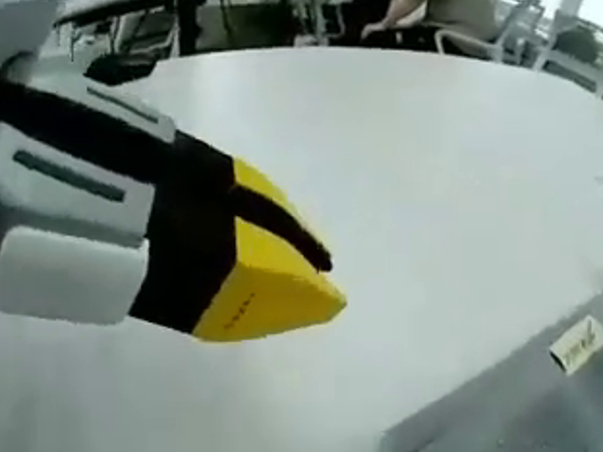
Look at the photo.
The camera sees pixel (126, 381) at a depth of 15 cm.
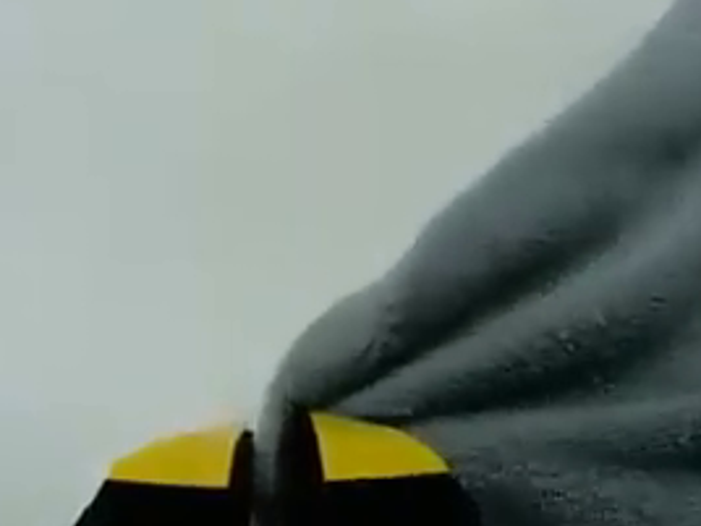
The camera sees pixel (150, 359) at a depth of 14 cm.
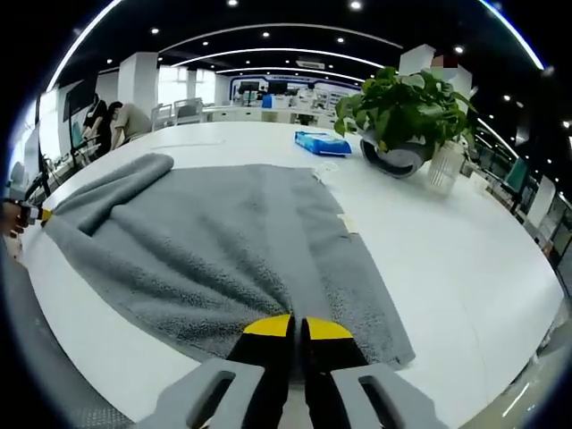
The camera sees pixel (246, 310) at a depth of 11 cm.
